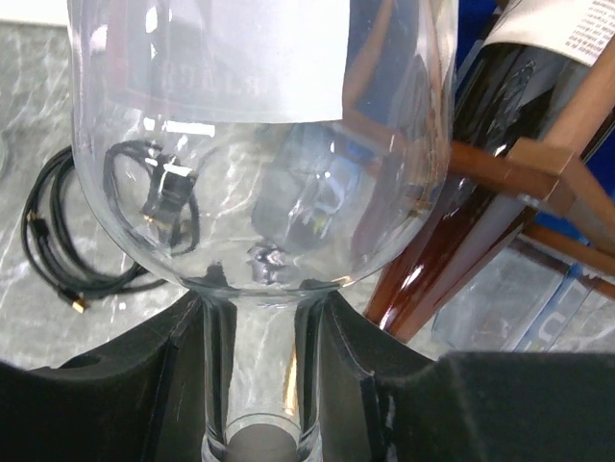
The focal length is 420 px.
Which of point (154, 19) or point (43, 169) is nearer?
point (154, 19)

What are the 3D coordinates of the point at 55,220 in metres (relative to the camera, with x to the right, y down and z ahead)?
(-0.259, -0.010, 0.410)

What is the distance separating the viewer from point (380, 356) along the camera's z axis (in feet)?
0.247

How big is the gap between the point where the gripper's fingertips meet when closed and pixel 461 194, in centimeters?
12.1

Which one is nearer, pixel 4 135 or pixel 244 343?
pixel 244 343

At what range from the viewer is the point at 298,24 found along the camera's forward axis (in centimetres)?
7.8

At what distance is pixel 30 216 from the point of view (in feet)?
1.341

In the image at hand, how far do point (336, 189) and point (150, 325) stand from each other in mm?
52

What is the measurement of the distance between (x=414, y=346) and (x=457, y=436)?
372 mm

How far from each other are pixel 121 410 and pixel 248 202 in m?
0.043

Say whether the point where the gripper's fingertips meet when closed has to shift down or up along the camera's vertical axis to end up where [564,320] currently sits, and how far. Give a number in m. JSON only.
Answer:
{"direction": "down", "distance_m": 0.042}

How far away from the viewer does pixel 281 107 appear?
79 millimetres

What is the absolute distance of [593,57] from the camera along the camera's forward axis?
0.597ft

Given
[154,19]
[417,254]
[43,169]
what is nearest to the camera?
[154,19]

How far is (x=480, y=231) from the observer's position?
217 millimetres

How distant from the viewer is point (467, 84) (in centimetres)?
21.7

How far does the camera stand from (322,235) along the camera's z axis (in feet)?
0.289

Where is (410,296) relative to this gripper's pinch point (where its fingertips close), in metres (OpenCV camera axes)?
(0.071, 0.018, 0.085)

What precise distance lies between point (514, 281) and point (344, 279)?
323mm

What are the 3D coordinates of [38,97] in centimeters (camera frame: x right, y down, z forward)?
(-27.8, -13.8, 41.1)

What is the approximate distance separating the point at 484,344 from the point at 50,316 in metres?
0.433

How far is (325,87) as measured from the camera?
0.267 feet

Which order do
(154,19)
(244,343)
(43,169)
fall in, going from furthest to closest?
(43,169), (244,343), (154,19)

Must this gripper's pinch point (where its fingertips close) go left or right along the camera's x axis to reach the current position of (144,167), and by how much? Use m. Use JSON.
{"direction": "left", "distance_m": 0.018}

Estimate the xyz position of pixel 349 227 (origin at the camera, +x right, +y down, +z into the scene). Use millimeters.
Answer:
(9, -1, 90)

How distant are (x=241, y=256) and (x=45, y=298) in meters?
0.435
